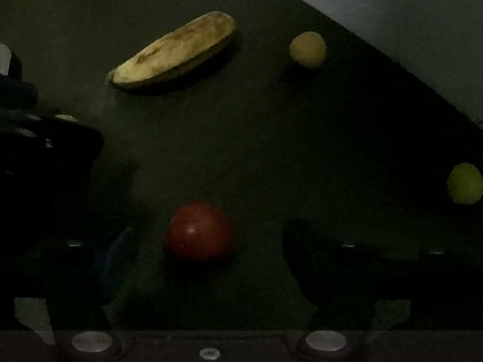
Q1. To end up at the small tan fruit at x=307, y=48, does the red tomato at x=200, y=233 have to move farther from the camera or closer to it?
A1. Farther.

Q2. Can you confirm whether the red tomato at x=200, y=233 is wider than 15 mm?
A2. Yes.

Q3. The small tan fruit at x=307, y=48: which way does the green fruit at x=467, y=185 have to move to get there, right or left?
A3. Left.

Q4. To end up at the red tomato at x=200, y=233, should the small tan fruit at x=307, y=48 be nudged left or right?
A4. Left.

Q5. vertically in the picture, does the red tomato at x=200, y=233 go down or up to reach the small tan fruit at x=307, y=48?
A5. Up.

